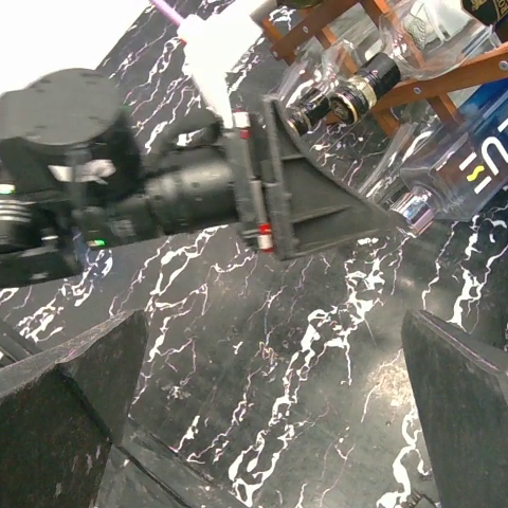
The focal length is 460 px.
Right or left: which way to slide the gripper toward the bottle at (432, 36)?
Right.

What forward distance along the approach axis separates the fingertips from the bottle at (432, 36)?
28.3 cm.

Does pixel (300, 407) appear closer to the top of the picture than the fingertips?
No.

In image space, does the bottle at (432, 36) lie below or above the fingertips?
Above.

